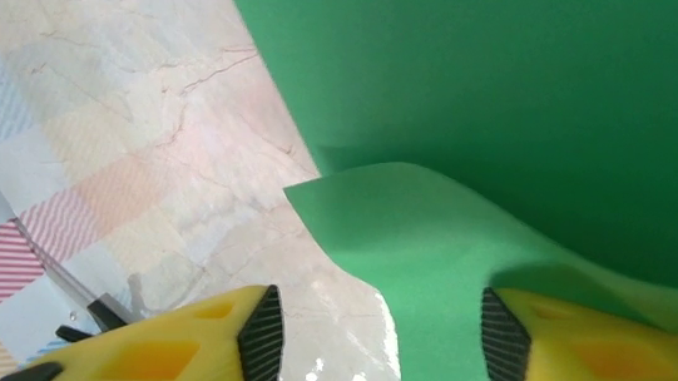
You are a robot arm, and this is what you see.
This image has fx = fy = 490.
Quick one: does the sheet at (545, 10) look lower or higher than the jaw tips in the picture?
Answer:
higher
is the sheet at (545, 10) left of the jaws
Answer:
no
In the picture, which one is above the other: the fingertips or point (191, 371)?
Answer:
the fingertips
